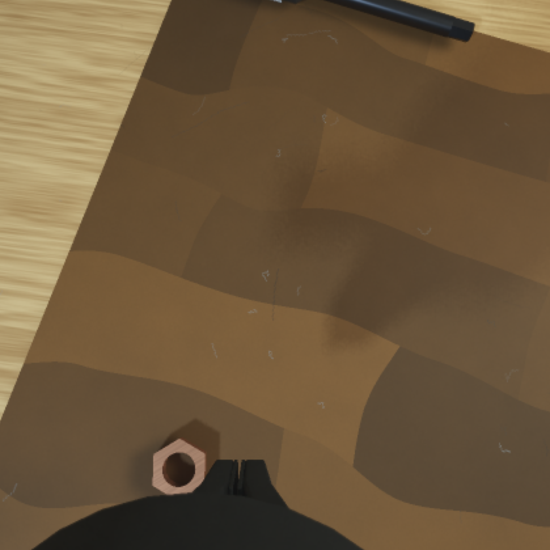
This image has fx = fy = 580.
How much further along its pointing direction must the tool tip go to reach the level of the nut seen at (160,468)?
[a] 3.3 cm [b] 10.6 cm [c] 5.9 cm
Answer: [c] 5.9 cm
Give the lateral move that would center the gripper on the nut seen at (160,468).
[a] left by 3.3 cm [b] right by 3.3 cm
Answer: [a] left by 3.3 cm
what correction lines the end effector up with point (322,21)? horizontal and vertical
[a] left by 3.3 cm; up by 17.8 cm [b] right by 3.3 cm; up by 17.8 cm [c] left by 3.3 cm; down by 17.8 cm [d] right by 3.3 cm; down by 17.8 cm
Answer: [b] right by 3.3 cm; up by 17.8 cm
Would point (101,125) remain out ahead of the end effector after it moves 19 cm forward?
[a] No [b] Yes
Answer: [a] No
Looking at the wrist camera feed, what's the up/down separation between point (87,368) and the gripper's pointing line (centimetres)?
Answer: up by 1.9 cm
How much farther forward along the gripper's pointing direction is point (87,368) than the fingertips?
[a] 7.6 cm [b] 12.7 cm [c] 21.3 cm [d] 35.7 cm
Answer: [a] 7.6 cm
From the gripper's perspective, how far above or below its aim is point (101,125)?
[a] down by 12.4 cm [b] up by 12.4 cm
Answer: [b] up by 12.4 cm
